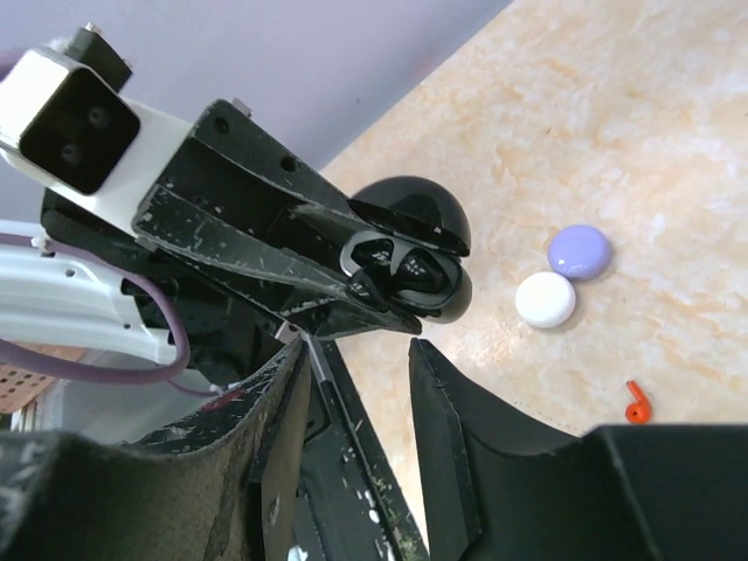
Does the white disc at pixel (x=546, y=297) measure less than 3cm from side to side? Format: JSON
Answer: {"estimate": false}
